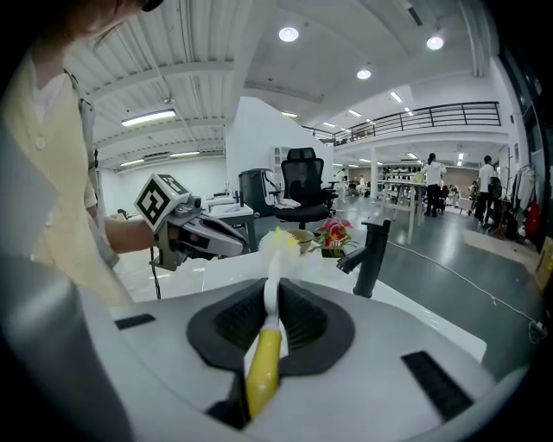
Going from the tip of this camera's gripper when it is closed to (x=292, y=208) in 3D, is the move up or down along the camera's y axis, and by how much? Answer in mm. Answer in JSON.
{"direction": "up", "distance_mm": 136}

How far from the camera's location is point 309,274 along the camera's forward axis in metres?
0.344

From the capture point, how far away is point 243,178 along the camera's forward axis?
2.878m

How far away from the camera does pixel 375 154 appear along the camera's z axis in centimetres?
425.8

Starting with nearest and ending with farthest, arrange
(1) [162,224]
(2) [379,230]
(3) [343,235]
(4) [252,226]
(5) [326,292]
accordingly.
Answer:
(5) [326,292] < (1) [162,224] < (2) [379,230] < (3) [343,235] < (4) [252,226]

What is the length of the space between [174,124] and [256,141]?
2.335 metres

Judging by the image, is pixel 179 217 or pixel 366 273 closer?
pixel 179 217

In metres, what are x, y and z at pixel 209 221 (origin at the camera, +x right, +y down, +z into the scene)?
(-0.132, 0.010, 0.238)

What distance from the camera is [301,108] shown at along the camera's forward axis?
3811 millimetres

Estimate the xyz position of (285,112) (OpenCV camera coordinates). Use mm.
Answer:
(315, -3772, 3984)

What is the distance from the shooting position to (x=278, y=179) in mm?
3792

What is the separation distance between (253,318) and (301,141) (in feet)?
15.775

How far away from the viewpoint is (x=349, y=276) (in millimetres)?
299

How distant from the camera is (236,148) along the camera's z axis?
3.020 meters

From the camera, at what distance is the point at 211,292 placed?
0.072 metres

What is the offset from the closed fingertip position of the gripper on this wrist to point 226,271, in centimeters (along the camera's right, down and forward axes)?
(-14.5, 11.4, 25.6)

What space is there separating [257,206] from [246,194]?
1.210 feet

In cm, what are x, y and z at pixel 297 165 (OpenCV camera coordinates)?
(26.1, -64.4, 156.3)

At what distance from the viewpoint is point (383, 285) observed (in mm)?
237

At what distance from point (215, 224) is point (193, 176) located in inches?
195.52

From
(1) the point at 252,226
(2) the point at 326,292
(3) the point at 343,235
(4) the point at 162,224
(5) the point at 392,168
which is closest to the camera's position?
(2) the point at 326,292

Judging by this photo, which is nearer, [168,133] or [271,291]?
[271,291]

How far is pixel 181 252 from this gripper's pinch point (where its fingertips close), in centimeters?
17.2

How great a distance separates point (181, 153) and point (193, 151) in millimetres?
417

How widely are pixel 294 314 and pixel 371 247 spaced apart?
0.672 feet

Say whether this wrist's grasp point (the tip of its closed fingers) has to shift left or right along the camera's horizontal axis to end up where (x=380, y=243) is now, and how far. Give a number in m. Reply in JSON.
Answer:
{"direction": "right", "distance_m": 0.193}
